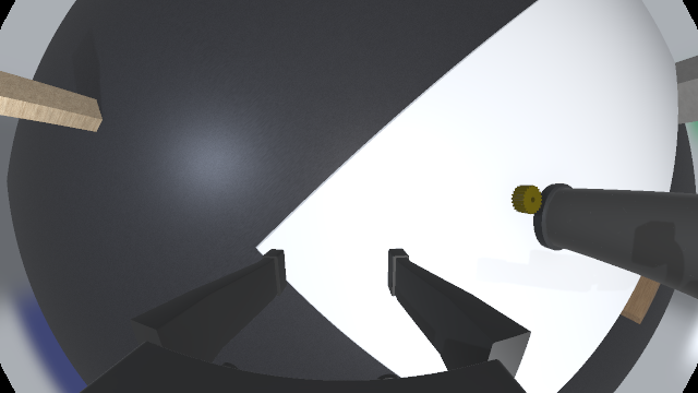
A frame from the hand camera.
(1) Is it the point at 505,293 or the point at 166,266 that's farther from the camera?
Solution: Seen from the camera, of the point at 505,293 and the point at 166,266 the further one is the point at 166,266.
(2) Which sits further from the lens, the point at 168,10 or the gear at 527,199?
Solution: Depth comparison of the gear at 527,199 and the point at 168,10: the farther is the point at 168,10.
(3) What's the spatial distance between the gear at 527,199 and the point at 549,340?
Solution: Straight-line distance, the gear at 527,199 to the point at 549,340: 0.280 meters.
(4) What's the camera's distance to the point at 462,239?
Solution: The camera sees the point at 462,239 at a depth of 0.249 meters.
